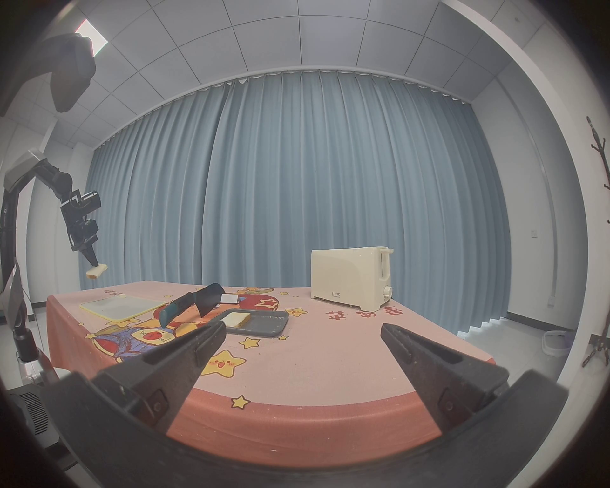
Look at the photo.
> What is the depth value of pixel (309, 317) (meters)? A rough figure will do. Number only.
0.36
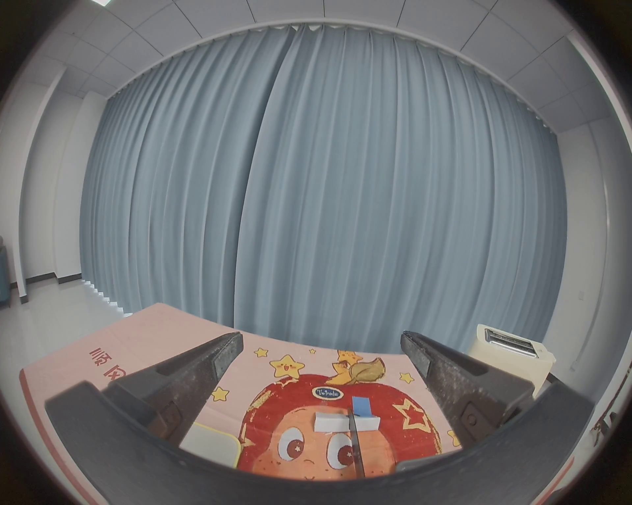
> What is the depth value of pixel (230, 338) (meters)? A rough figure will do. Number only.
0.09
